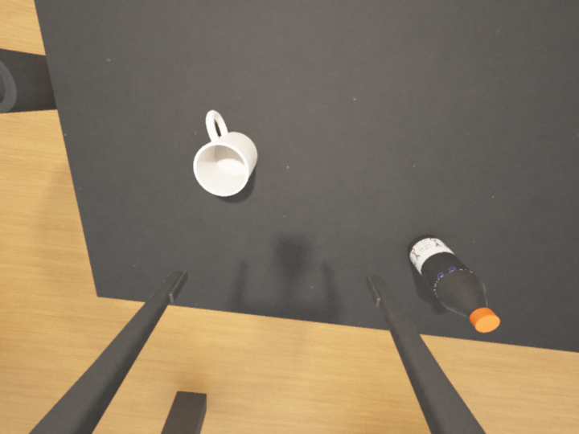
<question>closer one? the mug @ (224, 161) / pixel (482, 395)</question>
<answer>The mug @ (224, 161).</answer>
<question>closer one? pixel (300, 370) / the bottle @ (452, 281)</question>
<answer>The bottle @ (452, 281).</answer>
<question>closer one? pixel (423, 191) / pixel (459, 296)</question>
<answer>Pixel (459, 296).</answer>
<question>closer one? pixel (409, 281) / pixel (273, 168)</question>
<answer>Pixel (273, 168).</answer>
